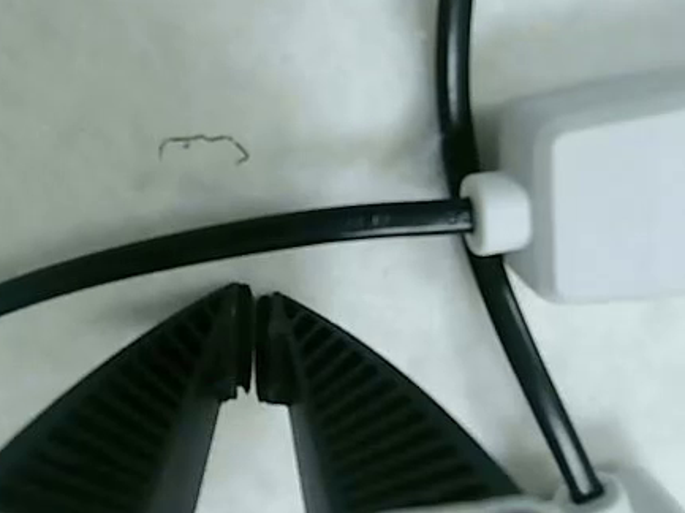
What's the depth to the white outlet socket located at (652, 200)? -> approximately 104 mm
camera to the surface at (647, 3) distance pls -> approximately 114 mm
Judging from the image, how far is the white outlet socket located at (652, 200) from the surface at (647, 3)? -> approximately 33 mm
